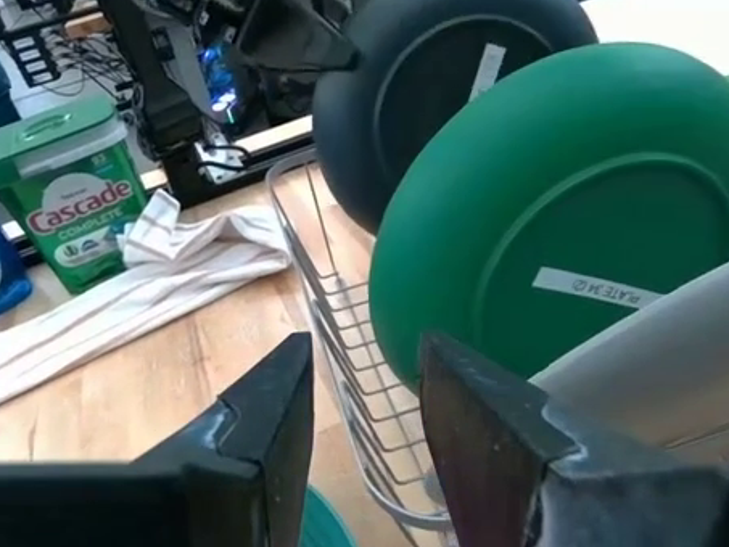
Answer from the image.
the point at (594,65) range from camera ... 261 millimeters
3D distance between the point at (366,403) and the point at (594,65) ... 294 millimeters
est. distance the point at (224,337) to the point at (518,349) ... 332 millimeters
